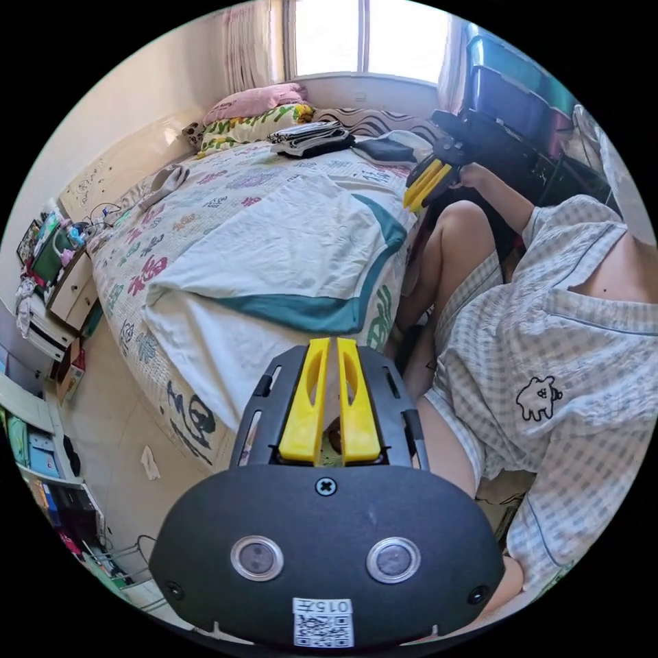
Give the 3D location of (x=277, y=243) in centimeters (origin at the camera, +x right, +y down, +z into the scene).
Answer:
(-9.1, -15.1, 28.8)

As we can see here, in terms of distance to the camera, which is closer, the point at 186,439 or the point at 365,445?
the point at 365,445

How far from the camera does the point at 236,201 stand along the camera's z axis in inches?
14.74

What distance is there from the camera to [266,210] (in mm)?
346

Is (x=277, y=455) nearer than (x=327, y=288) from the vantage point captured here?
Yes

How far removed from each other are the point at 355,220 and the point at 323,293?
7.12 inches

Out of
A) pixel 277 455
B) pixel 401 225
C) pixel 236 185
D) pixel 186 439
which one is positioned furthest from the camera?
pixel 236 185

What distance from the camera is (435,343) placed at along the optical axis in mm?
502

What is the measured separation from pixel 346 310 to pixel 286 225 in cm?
21.2

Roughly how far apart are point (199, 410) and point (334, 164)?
2.349ft

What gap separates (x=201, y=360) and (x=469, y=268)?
1.919ft

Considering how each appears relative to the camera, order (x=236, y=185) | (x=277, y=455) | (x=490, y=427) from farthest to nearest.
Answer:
(x=236, y=185) > (x=490, y=427) > (x=277, y=455)

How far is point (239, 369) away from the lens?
0.594 ft

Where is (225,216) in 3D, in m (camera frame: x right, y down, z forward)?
(-0.243, -0.271, 0.350)

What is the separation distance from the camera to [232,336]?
19.8 centimetres

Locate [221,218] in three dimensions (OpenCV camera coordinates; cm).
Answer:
(-25.1, -26.5, 34.6)

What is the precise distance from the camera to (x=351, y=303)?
23.9 centimetres

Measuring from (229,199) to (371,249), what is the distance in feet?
1.35

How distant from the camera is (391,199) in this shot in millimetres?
367

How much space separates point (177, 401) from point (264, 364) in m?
0.12

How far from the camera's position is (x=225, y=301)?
0.22 m

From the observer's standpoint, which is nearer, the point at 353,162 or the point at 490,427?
the point at 490,427

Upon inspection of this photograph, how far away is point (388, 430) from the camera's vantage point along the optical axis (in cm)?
6.7
